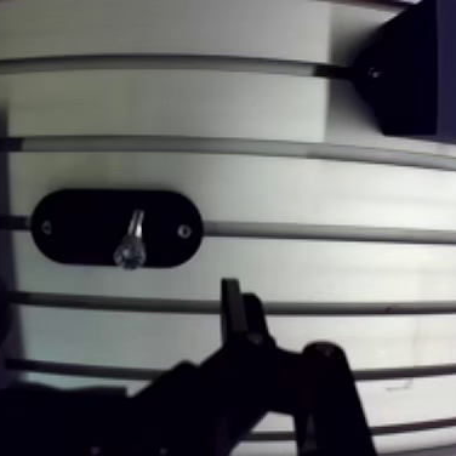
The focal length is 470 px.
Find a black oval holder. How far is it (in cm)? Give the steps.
Location: (83, 217)
Endpoints: (30, 226), (202, 230)
Apparent size = √((202 − 30)² + (230 − 226)²) = 172 px
True size ≈ 10.5 cm
Depth = focal length × true size / apparent size = 470 × 10.5 / 172 = 28.7 cm
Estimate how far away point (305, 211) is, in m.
0.280
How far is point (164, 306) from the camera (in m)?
0.296
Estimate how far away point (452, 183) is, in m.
0.275
